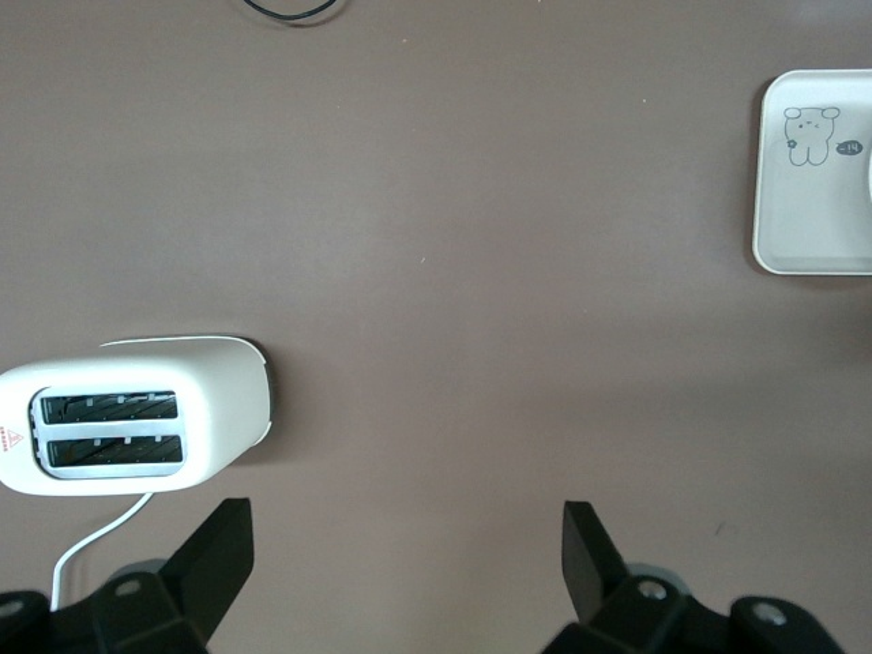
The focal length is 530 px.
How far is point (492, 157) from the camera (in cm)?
59.6
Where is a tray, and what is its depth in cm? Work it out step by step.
Pixel: (812, 211)
Edges: (812, 71), (812, 274)
Size in the image = 274 - 71 = 203 px
Physical size ≈ 22.1 cm
Depth = focal length * physical size / size in the image = 530 * 22.1 / 203 = 57.7 cm
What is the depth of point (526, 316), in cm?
61.3
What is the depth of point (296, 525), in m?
0.65
